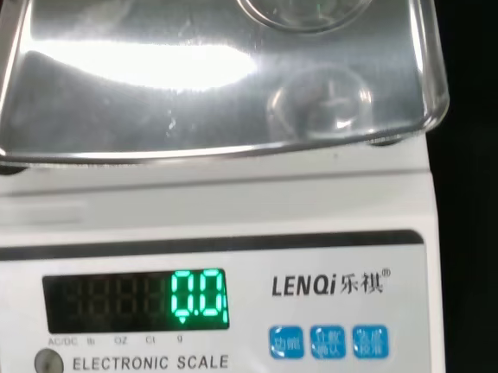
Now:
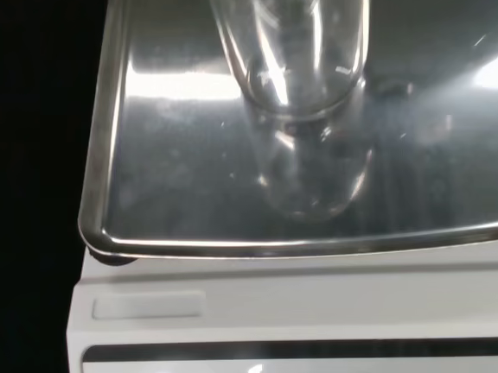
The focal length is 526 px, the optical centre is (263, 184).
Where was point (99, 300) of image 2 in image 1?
[0, 211]
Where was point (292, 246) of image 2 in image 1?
[152, 156]
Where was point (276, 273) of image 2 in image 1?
[150, 185]
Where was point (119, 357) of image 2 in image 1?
[15, 257]
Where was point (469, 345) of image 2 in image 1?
[303, 239]
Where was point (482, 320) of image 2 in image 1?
[314, 218]
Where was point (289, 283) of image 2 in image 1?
[160, 193]
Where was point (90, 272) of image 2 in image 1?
out of view
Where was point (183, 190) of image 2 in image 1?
[66, 112]
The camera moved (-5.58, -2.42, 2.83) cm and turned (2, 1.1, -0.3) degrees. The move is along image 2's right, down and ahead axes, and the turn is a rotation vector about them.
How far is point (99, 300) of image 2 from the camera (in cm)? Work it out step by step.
In image 1: (0, 211)
Lens distortion: small
Without the rotation = (0, 211) rotated by (-2, -1.1, 0.3) degrees = (-14, 228)
Parallax in x = -14 − 99 = -113 px
Pixels from centre = -14 − 263 = -277 px
Depth = (focal length × move right − pixels from centre × move ahead) / parallax = (526 × (-5.58) − (-277) × 2.83) / (-113) = (-2935.08 − (-783.91)) / (-113) = -2151.17 / (-113) = 19.0 cm
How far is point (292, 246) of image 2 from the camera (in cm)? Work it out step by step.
In image 1: (152, 156)
Lens distortion: small
Without the rotation = (152, 156) rotated by (-2, -1.1, 0.3) degrees = (142, 174)
Parallax in x = 142 − 292 = -150 px
Pixels from centre = 142 − 263 = -121 px
Depth = (focal length × move right − pixels from centre × move ahead) / parallax = (526 × (-5.58) − (-121) × 2.83) / (-150) = (-2935.08 − (-342.43)) / (-150) = -2592.65 / (-150) = 17.3 cm
